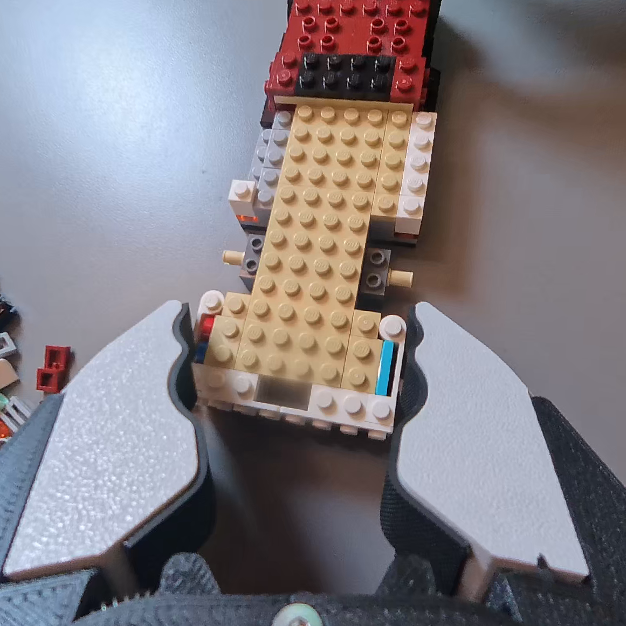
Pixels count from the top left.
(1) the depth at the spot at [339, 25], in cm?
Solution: 15.9 centimetres.
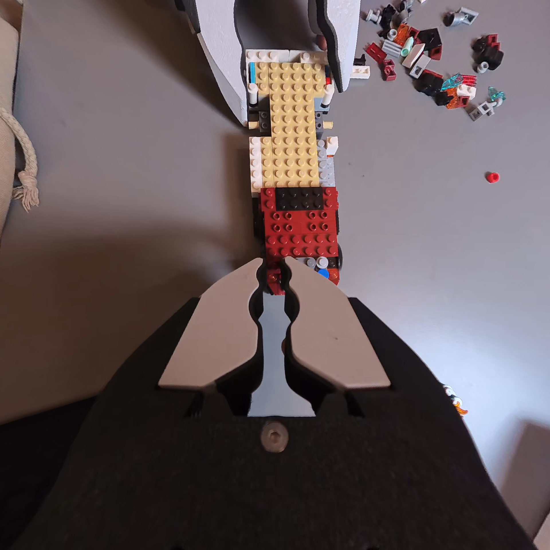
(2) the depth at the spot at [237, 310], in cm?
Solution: 8.9 centimetres.
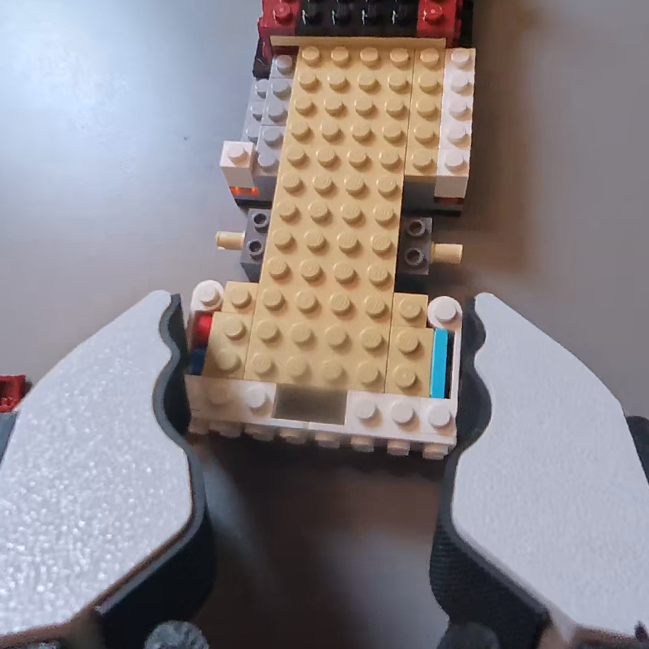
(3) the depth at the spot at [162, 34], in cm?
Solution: 19.4 centimetres.
